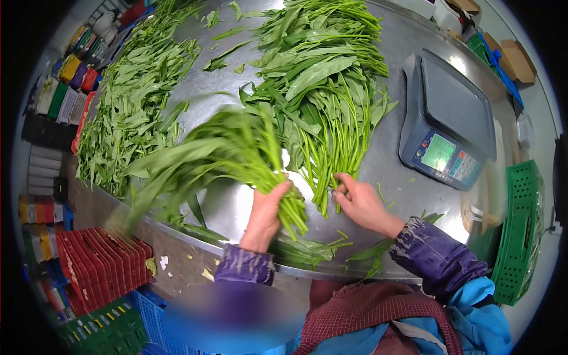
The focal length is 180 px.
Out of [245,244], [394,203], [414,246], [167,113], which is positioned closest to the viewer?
[414,246]

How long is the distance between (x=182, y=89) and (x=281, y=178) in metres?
0.454

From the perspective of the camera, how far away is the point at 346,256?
406mm

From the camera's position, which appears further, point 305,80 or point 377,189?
point 377,189

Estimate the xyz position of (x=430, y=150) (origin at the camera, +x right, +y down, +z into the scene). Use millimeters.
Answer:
(354, -78, 352)

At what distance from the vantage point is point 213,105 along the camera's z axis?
445mm

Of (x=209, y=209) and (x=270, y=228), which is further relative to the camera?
(x=209, y=209)

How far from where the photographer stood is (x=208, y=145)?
25.4 cm

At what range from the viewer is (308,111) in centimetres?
38.8

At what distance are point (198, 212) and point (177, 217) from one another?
6.9 cm

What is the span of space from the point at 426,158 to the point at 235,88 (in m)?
0.542

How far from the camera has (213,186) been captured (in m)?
0.430

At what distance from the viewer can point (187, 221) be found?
423mm

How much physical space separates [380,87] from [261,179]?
42.3 cm

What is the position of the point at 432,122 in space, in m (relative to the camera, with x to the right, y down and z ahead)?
(0.332, -0.137, 0.313)

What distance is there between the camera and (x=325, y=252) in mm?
394

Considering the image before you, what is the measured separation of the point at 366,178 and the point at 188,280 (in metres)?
1.428

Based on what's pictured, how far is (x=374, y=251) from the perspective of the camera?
40.0 centimetres

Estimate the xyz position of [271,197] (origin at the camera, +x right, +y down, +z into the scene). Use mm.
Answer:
(-31, 28, 314)

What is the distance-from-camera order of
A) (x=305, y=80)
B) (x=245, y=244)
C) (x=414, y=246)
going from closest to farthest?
(x=414, y=246) → (x=245, y=244) → (x=305, y=80)

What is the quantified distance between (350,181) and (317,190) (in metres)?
0.093

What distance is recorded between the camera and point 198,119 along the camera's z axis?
0.445 metres
